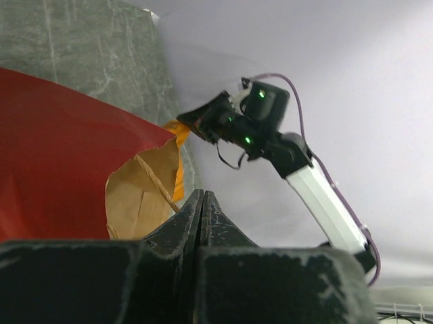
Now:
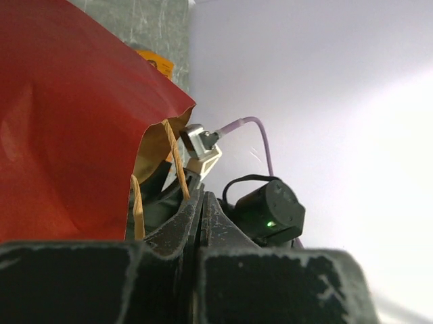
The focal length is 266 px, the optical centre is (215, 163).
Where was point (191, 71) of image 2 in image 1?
[175, 85]
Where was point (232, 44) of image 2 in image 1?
[206, 46]
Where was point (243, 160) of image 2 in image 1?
hidden
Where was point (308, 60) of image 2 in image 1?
[283, 40]
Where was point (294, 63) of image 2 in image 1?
[271, 47]
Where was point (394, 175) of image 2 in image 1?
[404, 129]
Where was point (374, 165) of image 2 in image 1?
[380, 124]
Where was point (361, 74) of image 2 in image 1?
[341, 38]
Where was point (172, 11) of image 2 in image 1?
[139, 35]
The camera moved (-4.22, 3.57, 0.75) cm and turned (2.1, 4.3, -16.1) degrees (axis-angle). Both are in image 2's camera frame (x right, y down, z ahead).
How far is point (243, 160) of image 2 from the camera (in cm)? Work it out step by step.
In image 1: hidden, so can't triangulate
Estimated depth: about 82.8 cm
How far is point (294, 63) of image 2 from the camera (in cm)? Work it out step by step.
In image 1: (271, 47)
Lens distortion: small
With the camera's turn undone = (271, 47) rotated by (-2.1, -4.3, 16.1) degrees = (278, 77)
Shift in x = 278 - 294 = -16 px
Pixels from centre = 278 - 215 = 63 px
Depth = (focal length * move right - pixels from centre * move ahead) / shift = (266 * (-4.22) - 63 * 0.75) / (-16) = (-1122.52 - 47.25) / (-16) = -1169.77 / (-16) = 73.1 cm
